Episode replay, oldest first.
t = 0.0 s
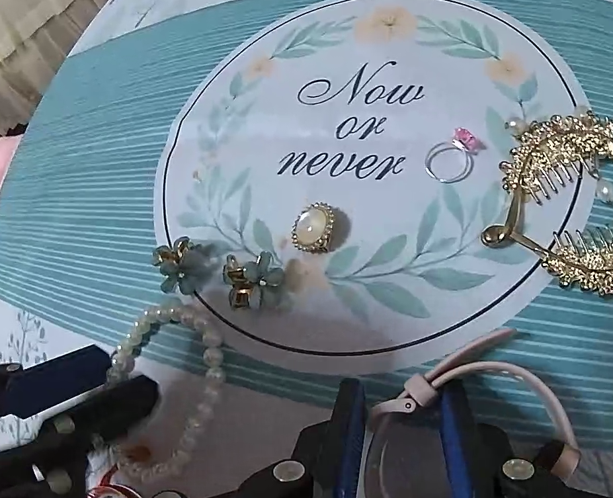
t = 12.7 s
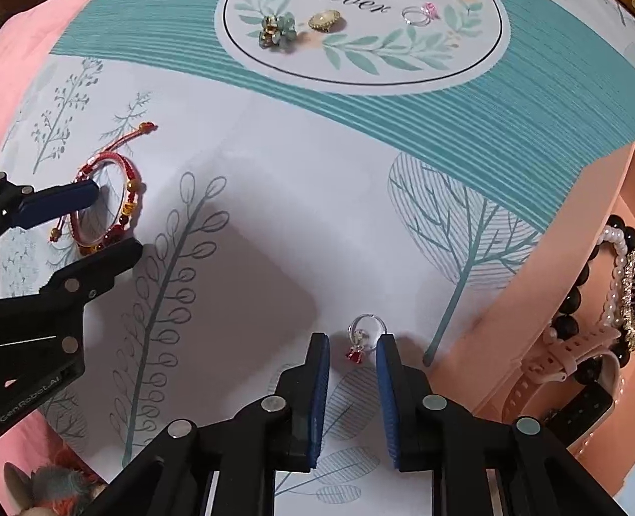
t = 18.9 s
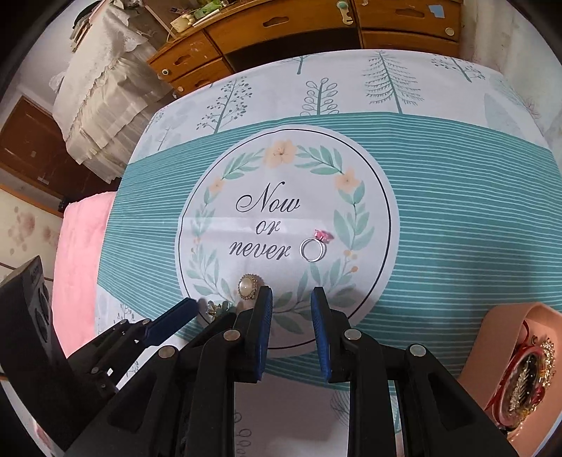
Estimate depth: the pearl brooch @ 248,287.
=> Approx. 16.0 centimeters.
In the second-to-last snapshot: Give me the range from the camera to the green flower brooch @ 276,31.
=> Approx. 13.8 centimeters.
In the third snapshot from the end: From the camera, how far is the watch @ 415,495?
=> Approx. 11.0 centimeters.
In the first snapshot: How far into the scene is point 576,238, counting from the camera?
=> Approx. 11.9 centimeters.
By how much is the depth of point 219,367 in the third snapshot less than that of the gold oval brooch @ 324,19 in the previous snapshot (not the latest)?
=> 8.5 centimeters.
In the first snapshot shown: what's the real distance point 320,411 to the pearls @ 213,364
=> Approx. 4.7 centimeters.
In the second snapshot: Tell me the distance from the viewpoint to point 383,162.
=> Approx. 13.8 centimeters.
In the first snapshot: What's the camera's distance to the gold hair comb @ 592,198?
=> Approx. 12.2 centimeters.
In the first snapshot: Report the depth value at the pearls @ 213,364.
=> Approx. 15.1 centimeters.
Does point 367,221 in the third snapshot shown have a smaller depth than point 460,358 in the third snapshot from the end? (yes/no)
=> No.
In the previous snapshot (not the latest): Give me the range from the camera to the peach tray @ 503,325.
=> Approx. 10.6 centimeters.
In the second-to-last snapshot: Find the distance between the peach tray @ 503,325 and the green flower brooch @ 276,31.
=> Approx. 18.6 centimeters.
